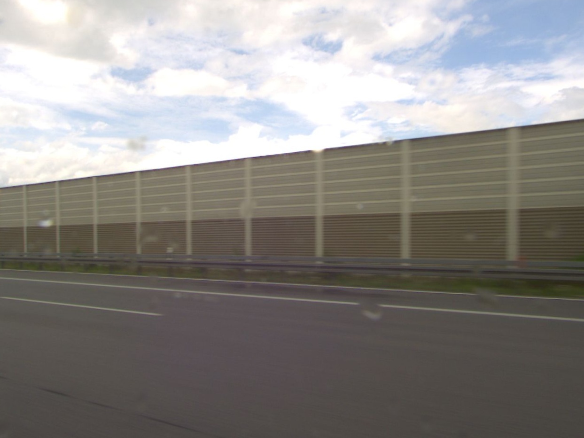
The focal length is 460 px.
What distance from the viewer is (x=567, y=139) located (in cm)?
1792

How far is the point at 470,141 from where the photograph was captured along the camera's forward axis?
63.5 feet

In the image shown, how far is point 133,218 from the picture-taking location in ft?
91.8

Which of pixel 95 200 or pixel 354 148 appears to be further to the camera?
pixel 95 200

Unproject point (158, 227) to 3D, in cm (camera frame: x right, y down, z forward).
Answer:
(-793, 47, 2673)

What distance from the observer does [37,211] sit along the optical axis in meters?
32.6

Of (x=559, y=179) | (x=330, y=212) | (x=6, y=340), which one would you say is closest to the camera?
(x=6, y=340)

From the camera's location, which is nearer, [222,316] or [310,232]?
[222,316]

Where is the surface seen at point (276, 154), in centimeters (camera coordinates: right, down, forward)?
(-86, -308, 2325)

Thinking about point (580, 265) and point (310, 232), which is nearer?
point (580, 265)

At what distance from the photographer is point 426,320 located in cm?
935

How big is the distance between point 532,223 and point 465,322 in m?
10.7

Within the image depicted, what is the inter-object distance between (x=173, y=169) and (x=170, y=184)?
0.87 metres

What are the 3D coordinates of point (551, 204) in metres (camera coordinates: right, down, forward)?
(9.52, -0.50, 18.09)

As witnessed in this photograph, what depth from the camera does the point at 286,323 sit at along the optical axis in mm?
8666

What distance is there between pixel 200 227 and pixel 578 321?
1916cm

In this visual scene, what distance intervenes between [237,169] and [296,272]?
6373 millimetres

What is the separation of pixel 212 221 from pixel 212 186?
73.1 inches

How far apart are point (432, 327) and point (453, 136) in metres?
12.9

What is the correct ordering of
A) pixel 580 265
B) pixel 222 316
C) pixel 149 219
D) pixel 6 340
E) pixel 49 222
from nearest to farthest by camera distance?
pixel 6 340 < pixel 222 316 < pixel 580 265 < pixel 149 219 < pixel 49 222

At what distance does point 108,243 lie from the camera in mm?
28802

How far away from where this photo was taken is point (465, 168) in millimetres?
19407

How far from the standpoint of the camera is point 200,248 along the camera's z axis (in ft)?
83.1
